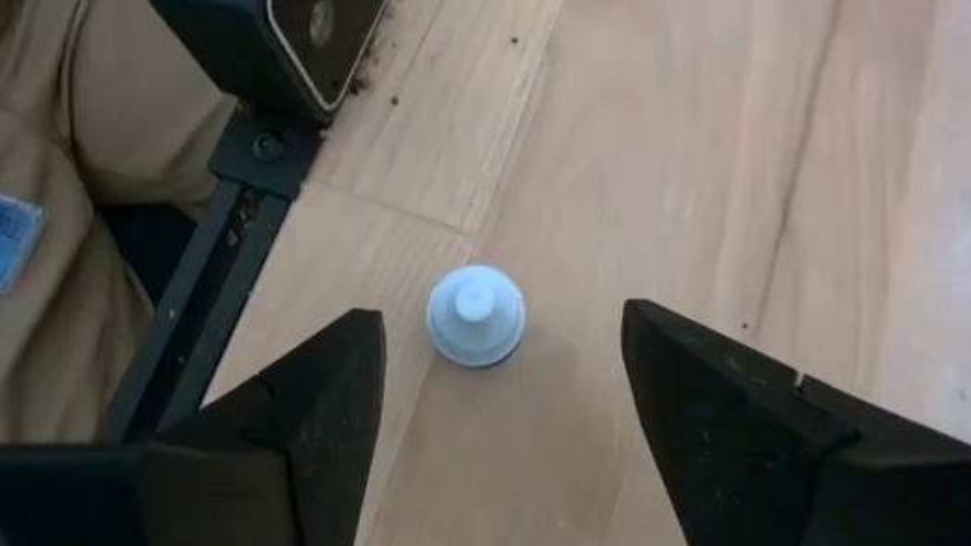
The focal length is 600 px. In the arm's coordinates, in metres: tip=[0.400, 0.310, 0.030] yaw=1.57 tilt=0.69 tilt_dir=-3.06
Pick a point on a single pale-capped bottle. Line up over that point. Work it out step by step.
Single pale-capped bottle: at (478, 319)
Where the gripper would land: (506, 322)
Error right in the picture: about -0.005 m
Error up in the picture: about -0.003 m
Picture right, in the arm's axes = (cos(yaw), sin(yaw)) = (cos(1.57), sin(1.57)) = (0.001, 1.000)
Picture up, in the arm's axes = (-sin(yaw), cos(yaw)) = (-1.000, 0.001)
Move = error right * picture right + error up * picture up = -0.005 * (0.001, 1.000) + (-0.003) * (-1.000, 0.001) = (0.003, -0.005) m
New position = tip + move = (0.400, 0.310) + (0.003, -0.005) = (0.403, 0.305) m
Distance to move = sqrt(0.003^2 + (-0.005)^2) = 0.006 m
Lined up before the move (within 0.02 m)? 0.006 < 0.02, so yes
